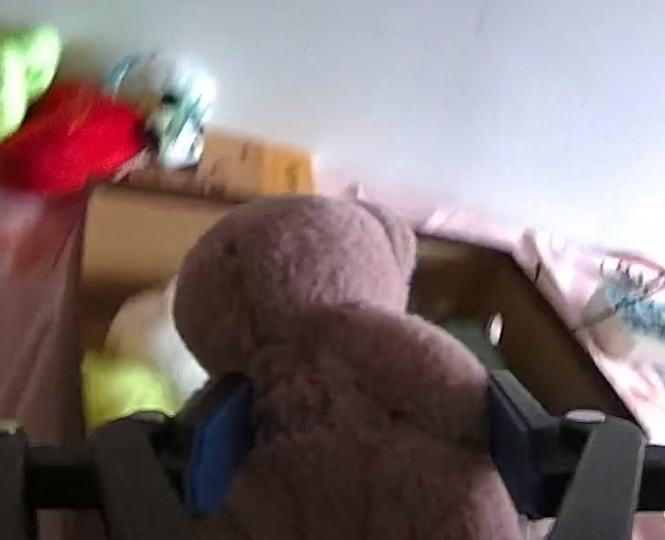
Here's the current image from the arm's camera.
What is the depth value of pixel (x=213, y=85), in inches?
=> About 26.3 inches from the camera.
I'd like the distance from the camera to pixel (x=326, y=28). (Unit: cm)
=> Roughly 65.1 centimetres.
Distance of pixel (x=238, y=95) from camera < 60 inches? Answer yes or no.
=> Yes.
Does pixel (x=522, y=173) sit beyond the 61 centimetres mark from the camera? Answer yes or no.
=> Yes.
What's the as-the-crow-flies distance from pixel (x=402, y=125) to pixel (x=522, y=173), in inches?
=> Close to 6.5 inches.
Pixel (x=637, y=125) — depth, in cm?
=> It's 75.4 centimetres away.
